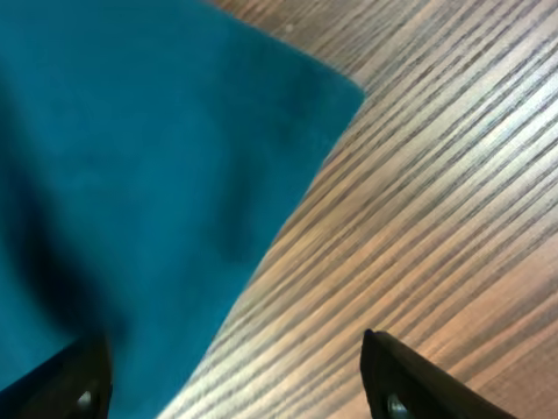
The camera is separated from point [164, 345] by 15.3 cm.
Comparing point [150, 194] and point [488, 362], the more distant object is point [488, 362].
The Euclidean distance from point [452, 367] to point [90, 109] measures 18.4 cm.
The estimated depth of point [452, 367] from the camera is 17.6 cm.
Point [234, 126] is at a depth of 13.1 cm.
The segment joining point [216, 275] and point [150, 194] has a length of 4.1 cm.
